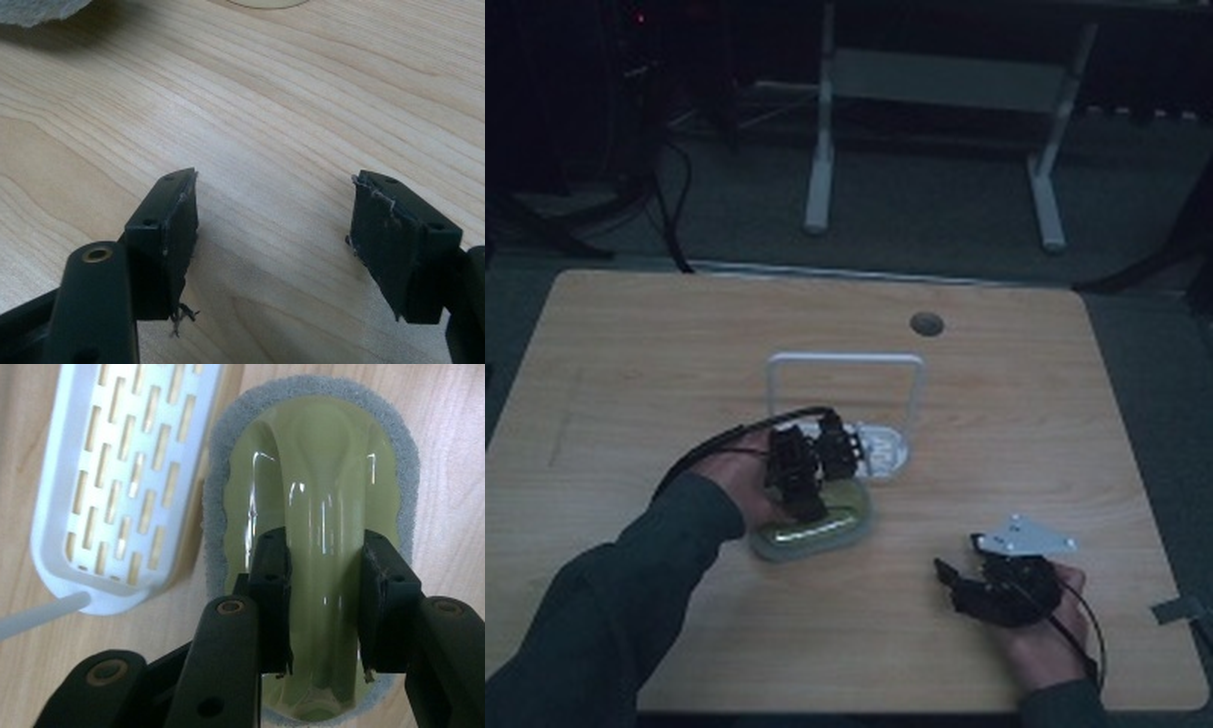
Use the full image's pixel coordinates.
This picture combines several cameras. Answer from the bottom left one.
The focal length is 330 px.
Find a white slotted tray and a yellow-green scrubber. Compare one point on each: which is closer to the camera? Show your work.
White slotted tray: at (120, 484), depth ≈ 16.1 cm
Yellow-green scrubber: at (325, 478), depth ≈ 9.0 cm
Compare the depths: 9.0 < 16.1
Closer: yellow-green scrubber
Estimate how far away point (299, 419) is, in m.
0.092
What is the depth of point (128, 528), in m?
0.163
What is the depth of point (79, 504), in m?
0.164
